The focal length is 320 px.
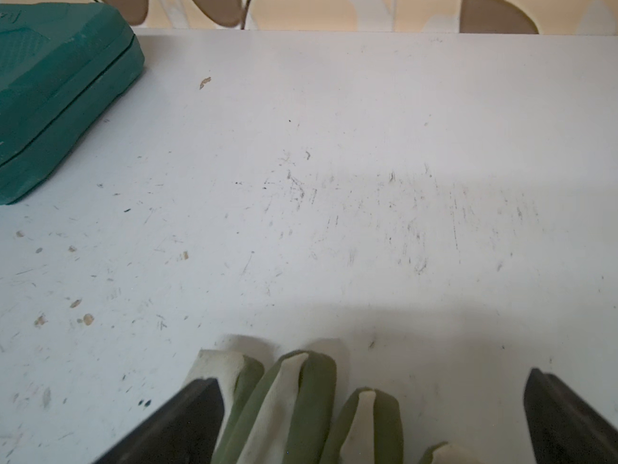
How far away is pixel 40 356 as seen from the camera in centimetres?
19.1

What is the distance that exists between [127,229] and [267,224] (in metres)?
0.09

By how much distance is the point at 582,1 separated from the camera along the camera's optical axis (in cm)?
30.5

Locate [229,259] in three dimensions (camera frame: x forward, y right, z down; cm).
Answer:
(20.8, -4.6, 1.5)

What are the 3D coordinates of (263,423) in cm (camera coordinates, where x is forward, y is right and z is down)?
(13.8, -1.7, 7.3)

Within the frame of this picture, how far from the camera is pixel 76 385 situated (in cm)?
17.9

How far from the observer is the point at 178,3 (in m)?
0.42

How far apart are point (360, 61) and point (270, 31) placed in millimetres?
138

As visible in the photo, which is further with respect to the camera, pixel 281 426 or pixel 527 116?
pixel 527 116

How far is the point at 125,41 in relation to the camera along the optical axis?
32.6cm

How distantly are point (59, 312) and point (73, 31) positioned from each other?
0.713ft

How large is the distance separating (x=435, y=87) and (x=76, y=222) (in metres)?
0.31

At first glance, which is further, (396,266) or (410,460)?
(396,266)

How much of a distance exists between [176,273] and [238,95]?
0.18m

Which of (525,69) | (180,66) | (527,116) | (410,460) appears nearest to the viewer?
(410,460)

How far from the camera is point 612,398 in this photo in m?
0.13

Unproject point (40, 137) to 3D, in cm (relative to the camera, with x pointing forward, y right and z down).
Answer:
(26.2, -18.8, -6.4)

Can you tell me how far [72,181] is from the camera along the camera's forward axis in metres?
0.27

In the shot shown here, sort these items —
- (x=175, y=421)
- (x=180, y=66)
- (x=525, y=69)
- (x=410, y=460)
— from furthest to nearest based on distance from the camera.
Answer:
1. (x=180, y=66)
2. (x=525, y=69)
3. (x=410, y=460)
4. (x=175, y=421)

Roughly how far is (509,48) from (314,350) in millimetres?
372

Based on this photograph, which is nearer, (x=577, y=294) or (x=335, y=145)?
(x=577, y=294)

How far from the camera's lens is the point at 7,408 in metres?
0.18

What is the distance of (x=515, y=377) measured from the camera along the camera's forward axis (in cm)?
14.3
